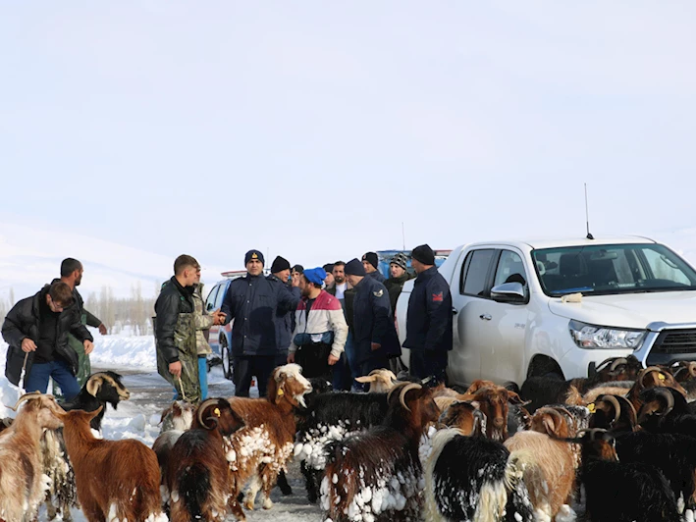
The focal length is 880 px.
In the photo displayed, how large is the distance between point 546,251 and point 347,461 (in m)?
4.77

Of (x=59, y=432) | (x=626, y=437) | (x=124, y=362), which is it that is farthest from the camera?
(x=124, y=362)

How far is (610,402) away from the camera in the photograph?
606cm

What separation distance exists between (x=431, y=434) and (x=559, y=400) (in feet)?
6.56

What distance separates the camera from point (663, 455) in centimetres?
551

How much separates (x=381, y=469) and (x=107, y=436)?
5.73m

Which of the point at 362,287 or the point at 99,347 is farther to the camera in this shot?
the point at 99,347

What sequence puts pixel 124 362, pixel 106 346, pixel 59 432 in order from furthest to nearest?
pixel 106 346 → pixel 124 362 → pixel 59 432

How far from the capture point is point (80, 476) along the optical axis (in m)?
6.22

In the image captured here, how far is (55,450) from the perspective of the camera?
703 cm

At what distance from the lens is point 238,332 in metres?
10.2

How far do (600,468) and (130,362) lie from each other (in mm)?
22192

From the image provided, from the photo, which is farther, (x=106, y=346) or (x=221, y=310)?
(x=106, y=346)

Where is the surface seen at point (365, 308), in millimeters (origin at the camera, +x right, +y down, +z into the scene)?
(218, 587, 10842)

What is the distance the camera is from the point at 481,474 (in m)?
5.47

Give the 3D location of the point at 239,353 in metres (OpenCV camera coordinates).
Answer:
(-1.27, 1.08, 10.25)

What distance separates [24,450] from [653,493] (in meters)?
4.46

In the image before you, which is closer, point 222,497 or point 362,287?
point 222,497

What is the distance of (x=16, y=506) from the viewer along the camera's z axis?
6332mm

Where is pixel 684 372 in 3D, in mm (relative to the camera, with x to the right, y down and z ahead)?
(3018, 999, 7840)

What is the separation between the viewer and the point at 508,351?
959cm

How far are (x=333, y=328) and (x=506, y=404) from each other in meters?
4.03

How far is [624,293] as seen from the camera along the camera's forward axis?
929 centimetres
